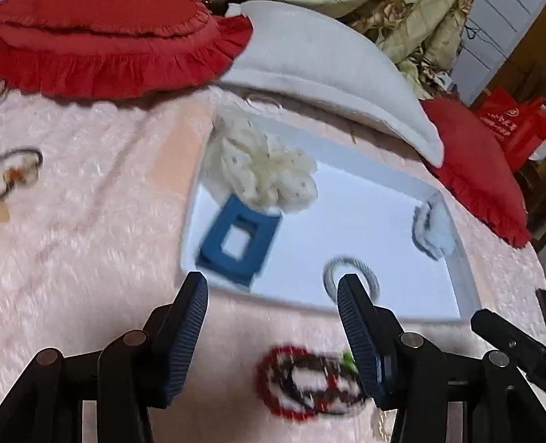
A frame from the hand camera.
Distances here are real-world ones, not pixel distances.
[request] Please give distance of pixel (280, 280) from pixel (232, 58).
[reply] about 28.0 centimeters
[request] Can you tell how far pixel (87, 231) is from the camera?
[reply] about 20.7 centimeters
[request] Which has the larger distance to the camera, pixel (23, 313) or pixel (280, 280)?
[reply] pixel (280, 280)
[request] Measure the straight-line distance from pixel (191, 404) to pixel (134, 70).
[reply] about 30.8 centimeters
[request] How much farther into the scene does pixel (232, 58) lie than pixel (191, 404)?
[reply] about 18.1 centimeters
